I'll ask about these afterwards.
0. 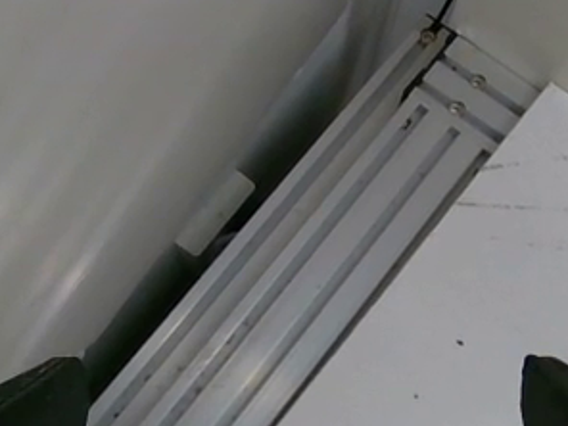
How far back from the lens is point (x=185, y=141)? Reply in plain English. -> 50.0 cm or so.
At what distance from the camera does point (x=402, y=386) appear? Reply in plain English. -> I'd estimate 48.9 cm.
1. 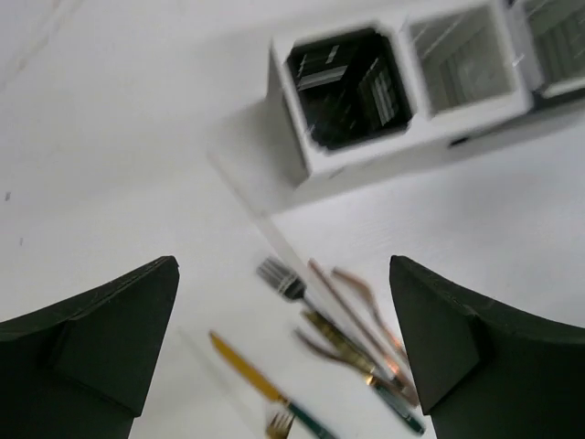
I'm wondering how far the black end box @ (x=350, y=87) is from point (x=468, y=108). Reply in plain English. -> I get 12.7 cm.
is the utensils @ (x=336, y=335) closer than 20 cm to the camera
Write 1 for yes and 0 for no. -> 0
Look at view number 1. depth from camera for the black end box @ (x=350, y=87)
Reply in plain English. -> It's about 36.5 cm away.
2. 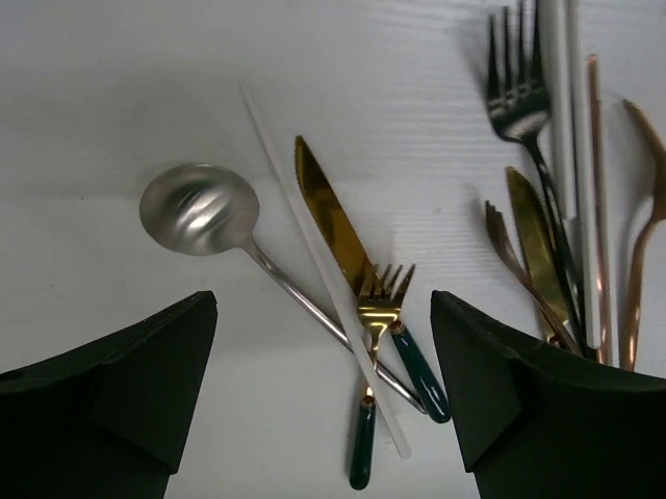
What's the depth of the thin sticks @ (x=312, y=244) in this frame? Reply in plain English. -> Roughly 20.6 cm from the viewpoint.
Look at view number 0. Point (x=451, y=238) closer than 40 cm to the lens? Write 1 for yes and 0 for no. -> 0
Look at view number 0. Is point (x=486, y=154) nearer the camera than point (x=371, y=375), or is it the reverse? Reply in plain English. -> Point (x=371, y=375) is the nearer one.
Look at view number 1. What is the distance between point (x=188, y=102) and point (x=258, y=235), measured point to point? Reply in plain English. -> Best guess: 16.2 cm.
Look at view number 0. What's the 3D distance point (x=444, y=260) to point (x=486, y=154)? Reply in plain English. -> Estimated: 9.8 cm.
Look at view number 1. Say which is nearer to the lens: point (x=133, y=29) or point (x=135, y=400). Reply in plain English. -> point (x=135, y=400)
